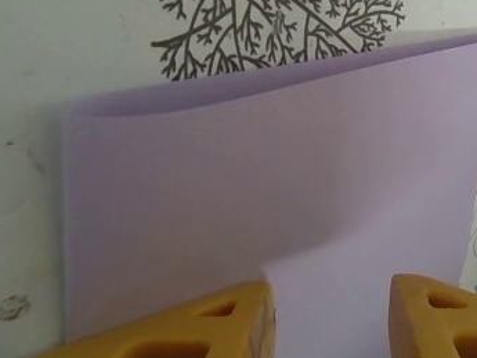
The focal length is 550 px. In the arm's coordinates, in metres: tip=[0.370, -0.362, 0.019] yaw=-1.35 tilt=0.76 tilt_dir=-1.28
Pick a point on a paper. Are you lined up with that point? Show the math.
Paper: at (285, 158)
Going straight down, the gripper lands at: (302, 283)
Error right in the picture ~ -0.003 m
Error up in the picture ~ 0.026 m
Picture right, in the arm's axes = (cos(yaw), sin(yaw)) = (cos(-1.35), sin(-1.35)) = (0.219, -0.976)
Picture up, in the arm's axes = (-sin(yaw), cos(yaw)) = (0.976, 0.219)
Move = error right * picture right + error up * picture up = -0.003 * (0.219, -0.976) + 0.026 * (0.976, 0.219) = (0.025, 0.009) m
New position = tip + move = (0.370, -0.362) + (0.025, 0.009) = (0.395, -0.353) m
Distance to move = sqrt(0.025**2 + 0.009**2) = 0.027 m
Lined up (within 0.02 m)? 0.027 >= 0.02, so no
